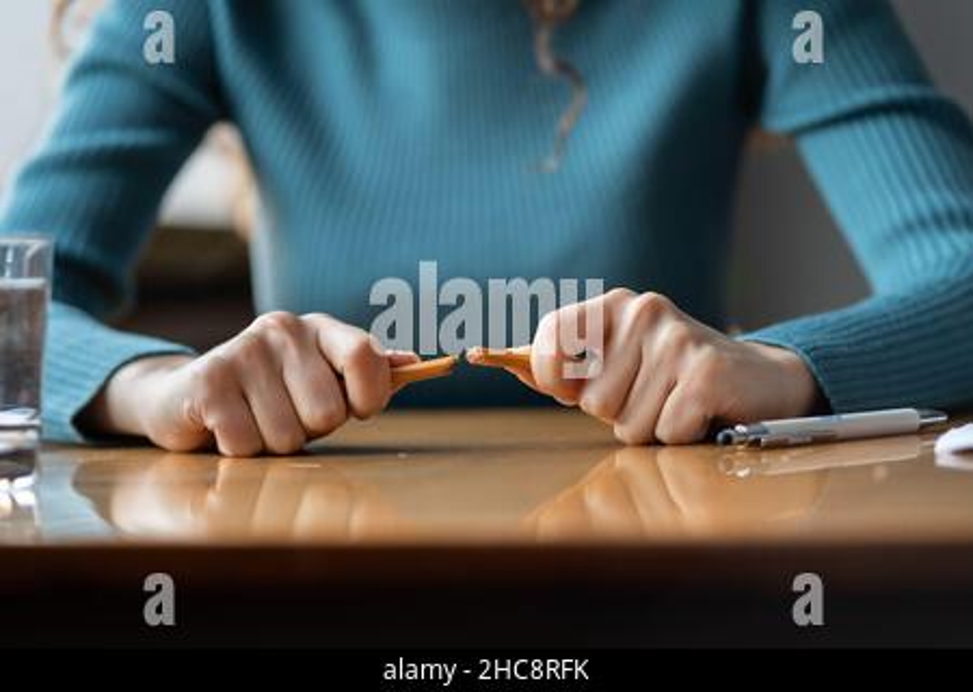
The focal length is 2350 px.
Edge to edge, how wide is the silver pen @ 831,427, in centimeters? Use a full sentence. Side to side, the width of the silver pen @ 831,427 is about 1.3cm.
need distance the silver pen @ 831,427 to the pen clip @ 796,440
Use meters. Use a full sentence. The distance separating the silver pen @ 831,427 and the pen clip @ 796,440 is roughly 0.028m.
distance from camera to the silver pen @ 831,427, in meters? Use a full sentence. From the lens, the silver pen @ 831,427 is about 1.297m away.
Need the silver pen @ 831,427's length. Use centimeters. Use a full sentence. At its longest, the silver pen @ 831,427 measures roughly 12.8cm.
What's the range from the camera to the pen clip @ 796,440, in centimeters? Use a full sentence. Along the camera's viewing axis, the pen clip @ 796,440 is 127.9cm out.
